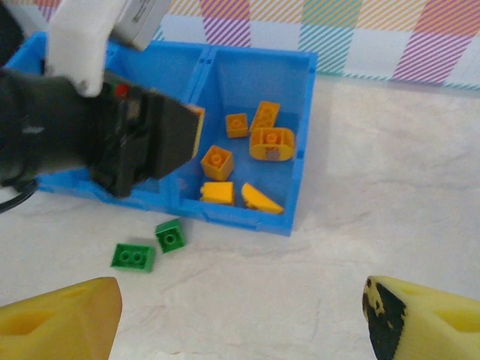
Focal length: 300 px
In this shot, the vertical image direction of the blue tray near 226,80 with respect to the small green brick near 132,258 is up.
To line up with the small green brick near 132,258, the gripper should sidestep left.
Which way the blue tray near 226,80 moves to reach the small green brick near 132,258, left or right in the image: left.
